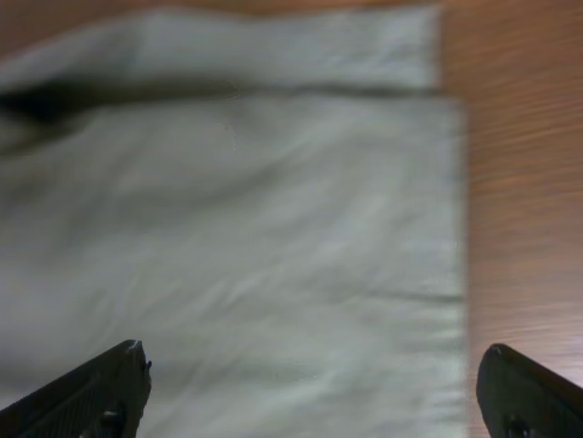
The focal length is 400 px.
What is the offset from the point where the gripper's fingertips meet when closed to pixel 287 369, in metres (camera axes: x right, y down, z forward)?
(-0.007, 0.055, 0.139)

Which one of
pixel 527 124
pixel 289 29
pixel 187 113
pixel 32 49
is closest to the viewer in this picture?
pixel 527 124

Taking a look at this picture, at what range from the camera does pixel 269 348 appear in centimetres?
23.6

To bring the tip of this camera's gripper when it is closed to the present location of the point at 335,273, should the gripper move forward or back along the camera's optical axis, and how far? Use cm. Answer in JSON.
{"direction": "forward", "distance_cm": 12.8}

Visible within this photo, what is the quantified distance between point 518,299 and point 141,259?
0.726 feet

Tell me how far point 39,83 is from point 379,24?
222mm

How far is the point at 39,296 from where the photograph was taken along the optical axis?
0.279 metres

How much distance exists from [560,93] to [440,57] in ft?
0.201

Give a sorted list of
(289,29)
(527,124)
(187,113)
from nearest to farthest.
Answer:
(527,124) → (289,29) → (187,113)

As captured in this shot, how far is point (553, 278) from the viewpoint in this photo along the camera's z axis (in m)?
0.193

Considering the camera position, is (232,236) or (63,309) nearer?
(232,236)

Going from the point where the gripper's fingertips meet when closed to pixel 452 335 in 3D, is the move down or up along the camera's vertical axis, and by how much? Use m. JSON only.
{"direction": "down", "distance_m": 0.028}

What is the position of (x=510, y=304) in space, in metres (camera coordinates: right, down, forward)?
(0.115, 0.045, 0.199)

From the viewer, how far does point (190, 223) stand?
245 millimetres

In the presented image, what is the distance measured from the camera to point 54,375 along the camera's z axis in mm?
280

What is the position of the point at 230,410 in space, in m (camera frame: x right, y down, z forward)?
(-0.038, 0.119, 0.246)

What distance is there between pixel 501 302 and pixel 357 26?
16.6 cm

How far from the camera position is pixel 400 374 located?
21.7 centimetres

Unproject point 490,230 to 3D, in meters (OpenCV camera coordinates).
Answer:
(0.104, 0.006, 0.199)

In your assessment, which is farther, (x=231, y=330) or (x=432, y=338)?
(x=231, y=330)

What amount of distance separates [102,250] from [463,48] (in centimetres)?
24.7

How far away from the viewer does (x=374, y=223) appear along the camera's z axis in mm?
215

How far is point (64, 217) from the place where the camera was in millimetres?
269

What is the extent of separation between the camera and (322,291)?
22.6cm

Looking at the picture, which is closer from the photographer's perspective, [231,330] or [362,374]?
[362,374]

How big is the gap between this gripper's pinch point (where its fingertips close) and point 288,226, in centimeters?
13.7

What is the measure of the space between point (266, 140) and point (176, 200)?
68 millimetres
